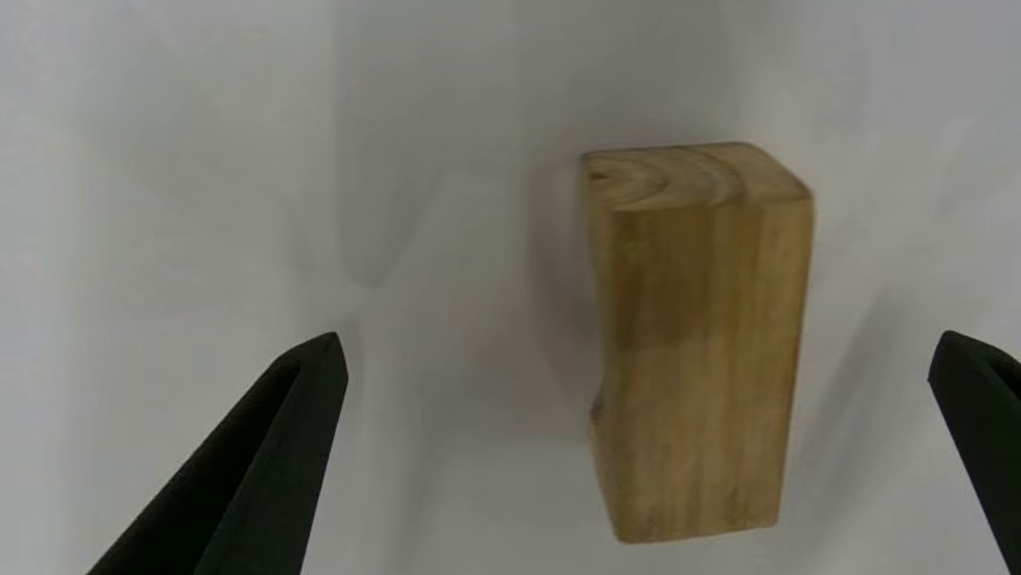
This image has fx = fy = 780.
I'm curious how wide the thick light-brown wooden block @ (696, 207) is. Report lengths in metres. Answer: I'd estimate 0.030m.
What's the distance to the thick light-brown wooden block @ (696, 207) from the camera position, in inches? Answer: It's roughly 4.1in from the lens.
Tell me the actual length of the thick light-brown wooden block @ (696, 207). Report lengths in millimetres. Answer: About 65mm.
